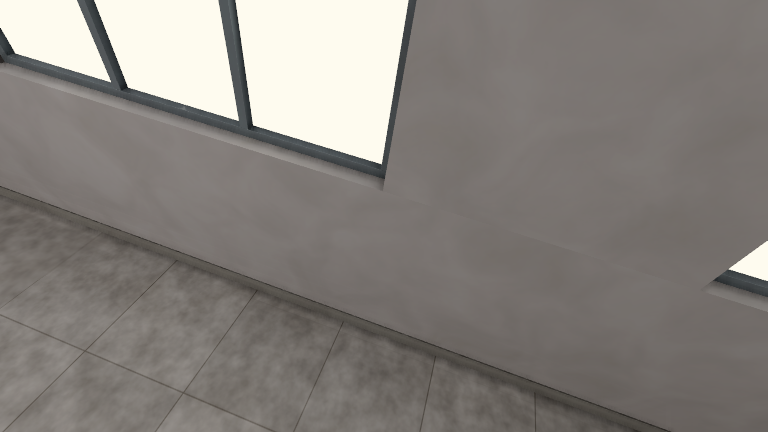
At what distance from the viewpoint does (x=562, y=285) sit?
139.9 centimetres

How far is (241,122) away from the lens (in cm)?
146.7

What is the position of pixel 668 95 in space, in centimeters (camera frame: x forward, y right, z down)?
(87.5, 73.2, -31.0)

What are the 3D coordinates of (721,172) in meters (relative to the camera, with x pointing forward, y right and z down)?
(0.951, 0.944, -0.122)

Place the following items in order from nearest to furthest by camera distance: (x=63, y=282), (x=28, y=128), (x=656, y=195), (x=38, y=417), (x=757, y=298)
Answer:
1. (x=656, y=195)
2. (x=757, y=298)
3. (x=38, y=417)
4. (x=28, y=128)
5. (x=63, y=282)

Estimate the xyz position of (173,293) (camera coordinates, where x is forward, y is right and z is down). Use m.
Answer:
(2.106, -1.304, 0.480)

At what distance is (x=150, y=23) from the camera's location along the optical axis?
4.406 feet

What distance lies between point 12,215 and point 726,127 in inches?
148.24

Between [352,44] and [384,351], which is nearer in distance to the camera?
[352,44]

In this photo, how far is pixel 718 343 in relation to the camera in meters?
1.34

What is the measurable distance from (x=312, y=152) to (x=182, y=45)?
25.82 inches

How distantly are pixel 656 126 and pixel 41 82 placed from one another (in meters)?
2.47

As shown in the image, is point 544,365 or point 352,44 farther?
point 544,365

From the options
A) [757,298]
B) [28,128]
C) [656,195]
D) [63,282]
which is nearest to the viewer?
[656,195]

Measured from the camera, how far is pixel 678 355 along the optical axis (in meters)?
1.45

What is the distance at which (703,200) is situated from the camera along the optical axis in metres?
1.01

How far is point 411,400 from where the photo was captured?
1853 mm

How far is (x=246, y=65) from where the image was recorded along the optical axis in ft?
4.37

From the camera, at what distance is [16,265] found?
2.10 meters

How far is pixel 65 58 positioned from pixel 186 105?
2.123 ft

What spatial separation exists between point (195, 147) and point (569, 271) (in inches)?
66.19

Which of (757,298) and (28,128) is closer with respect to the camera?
(757,298)

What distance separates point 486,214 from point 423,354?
45.04 inches
